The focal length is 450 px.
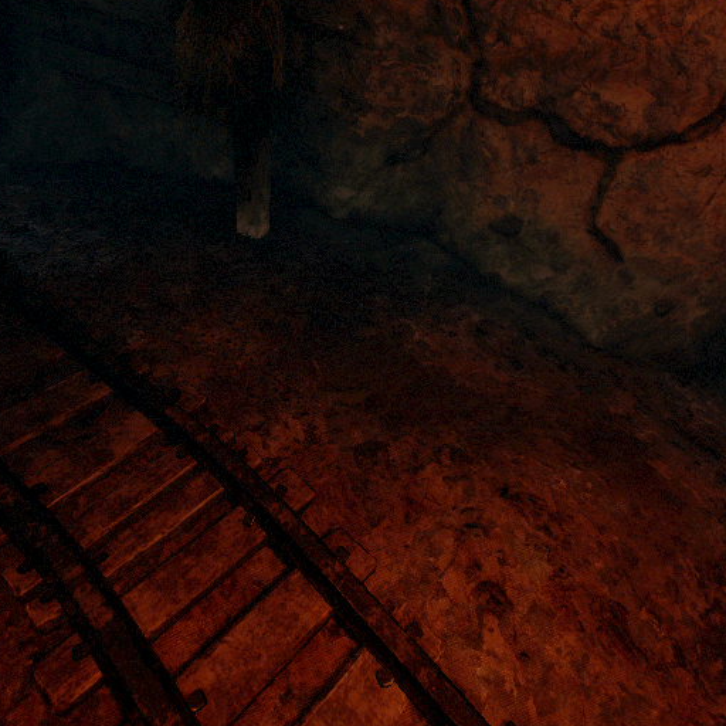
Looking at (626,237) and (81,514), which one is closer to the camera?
(81,514)

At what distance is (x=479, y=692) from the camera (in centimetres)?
178

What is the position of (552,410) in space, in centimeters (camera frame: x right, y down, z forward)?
(125, 31, 301)

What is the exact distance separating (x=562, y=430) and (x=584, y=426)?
0.58 feet

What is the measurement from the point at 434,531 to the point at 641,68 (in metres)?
3.15

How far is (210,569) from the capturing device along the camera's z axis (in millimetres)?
1935

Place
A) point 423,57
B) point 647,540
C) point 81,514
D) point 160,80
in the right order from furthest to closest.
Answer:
1. point 160,80
2. point 423,57
3. point 647,540
4. point 81,514

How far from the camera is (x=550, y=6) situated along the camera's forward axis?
284 cm

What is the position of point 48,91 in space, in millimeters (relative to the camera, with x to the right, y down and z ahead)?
(-2864, -2483, 4035)

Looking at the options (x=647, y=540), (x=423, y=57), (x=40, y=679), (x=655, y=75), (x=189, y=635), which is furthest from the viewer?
(x=423, y=57)

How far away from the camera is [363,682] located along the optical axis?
5.73 feet

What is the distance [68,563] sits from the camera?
1779 millimetres

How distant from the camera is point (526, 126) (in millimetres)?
3384

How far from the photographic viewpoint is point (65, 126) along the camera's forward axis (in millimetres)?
4192

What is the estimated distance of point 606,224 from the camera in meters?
3.42

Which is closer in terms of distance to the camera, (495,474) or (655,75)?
(495,474)

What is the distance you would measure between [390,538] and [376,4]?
3.46 metres

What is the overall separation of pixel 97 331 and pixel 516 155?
3.29 m

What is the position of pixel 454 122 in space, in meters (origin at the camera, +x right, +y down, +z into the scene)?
(0.76, -1.98, 3.64)

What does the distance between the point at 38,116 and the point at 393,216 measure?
3.43m

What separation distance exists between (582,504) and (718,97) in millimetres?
2640

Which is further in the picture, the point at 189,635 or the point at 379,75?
the point at 379,75

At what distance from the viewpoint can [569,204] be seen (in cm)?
352
